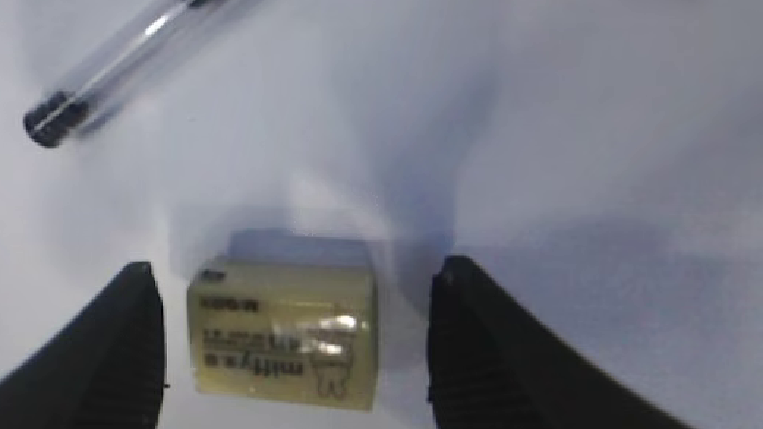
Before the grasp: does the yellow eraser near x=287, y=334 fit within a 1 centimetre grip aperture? No.
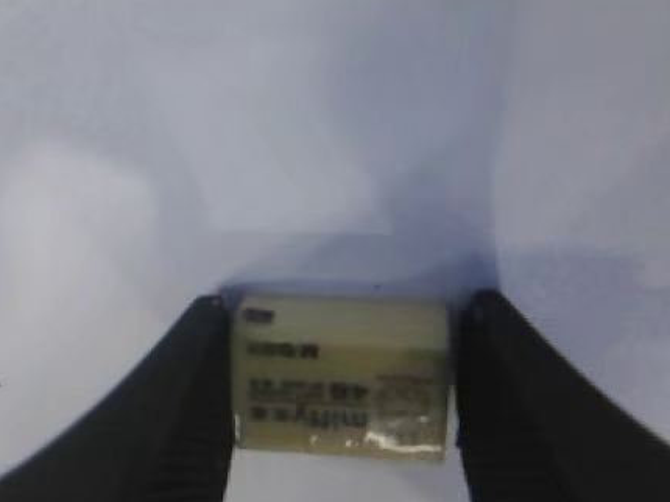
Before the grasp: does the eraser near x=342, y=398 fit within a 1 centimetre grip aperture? No.
